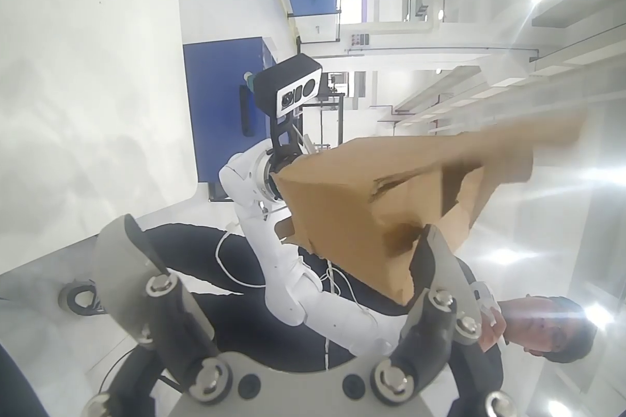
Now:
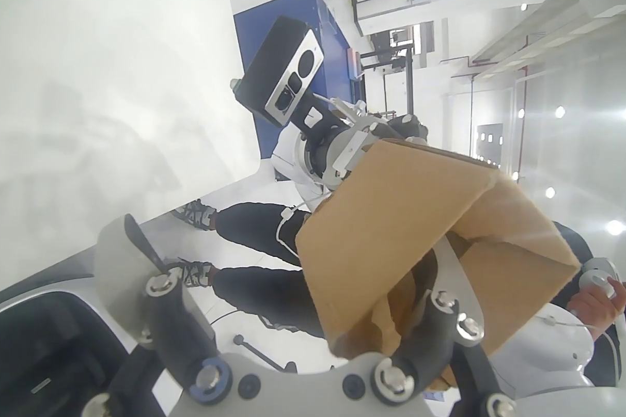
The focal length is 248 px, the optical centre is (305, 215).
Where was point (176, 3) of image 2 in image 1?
[129, 34]
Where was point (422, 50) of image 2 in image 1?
[355, 94]
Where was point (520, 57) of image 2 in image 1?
[433, 111]
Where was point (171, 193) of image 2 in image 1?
[103, 214]
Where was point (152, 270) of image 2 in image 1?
on the gripper
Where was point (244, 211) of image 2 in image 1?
[174, 231]
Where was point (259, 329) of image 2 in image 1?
hidden
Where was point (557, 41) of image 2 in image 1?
[461, 101]
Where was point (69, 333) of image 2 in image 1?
out of view
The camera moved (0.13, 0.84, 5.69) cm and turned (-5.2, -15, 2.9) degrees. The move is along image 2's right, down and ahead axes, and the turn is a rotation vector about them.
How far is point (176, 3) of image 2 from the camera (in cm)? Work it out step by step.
Same point in image 1: (129, 34)
Lens distortion: too large to triangulate
Depth: about 37.8 cm
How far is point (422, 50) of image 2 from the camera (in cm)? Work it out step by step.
Same point in image 1: (355, 94)
Lens distortion: too large to triangulate
Depth: about 599.5 cm
